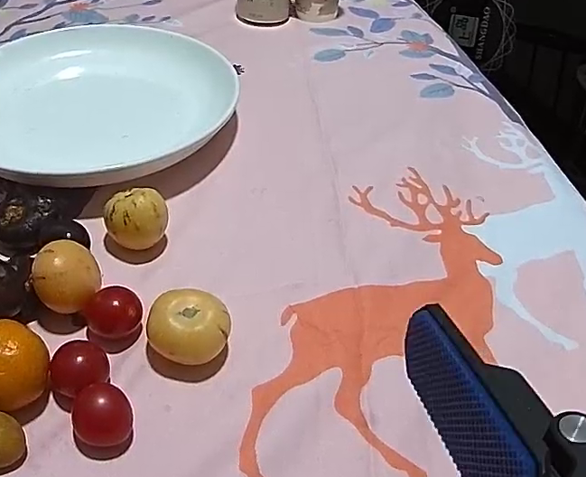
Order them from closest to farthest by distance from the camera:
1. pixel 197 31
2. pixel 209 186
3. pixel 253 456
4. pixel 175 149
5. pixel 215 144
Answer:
pixel 253 456 → pixel 175 149 → pixel 209 186 → pixel 215 144 → pixel 197 31

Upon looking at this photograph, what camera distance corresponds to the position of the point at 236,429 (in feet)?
0.866

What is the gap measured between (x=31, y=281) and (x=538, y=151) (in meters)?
0.419

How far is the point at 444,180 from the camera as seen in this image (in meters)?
0.430

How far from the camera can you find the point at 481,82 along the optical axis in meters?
0.545

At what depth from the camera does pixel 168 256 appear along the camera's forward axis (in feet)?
1.136

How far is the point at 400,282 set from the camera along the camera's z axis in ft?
1.145

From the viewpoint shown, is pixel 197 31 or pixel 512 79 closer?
pixel 197 31

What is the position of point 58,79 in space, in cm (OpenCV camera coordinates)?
(-22.2, -15.0, 48.0)

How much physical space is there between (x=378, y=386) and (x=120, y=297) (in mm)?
146

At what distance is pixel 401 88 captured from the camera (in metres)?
0.531

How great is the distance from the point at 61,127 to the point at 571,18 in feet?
5.308

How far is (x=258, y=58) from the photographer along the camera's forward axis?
56.8cm

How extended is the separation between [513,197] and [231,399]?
0.274 m

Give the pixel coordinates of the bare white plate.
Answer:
[1, 127]

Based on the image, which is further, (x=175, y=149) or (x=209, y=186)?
(x=209, y=186)

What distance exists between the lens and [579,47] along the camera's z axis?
1.550 meters

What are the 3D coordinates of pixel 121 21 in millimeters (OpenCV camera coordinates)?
(-201, -259, 604)
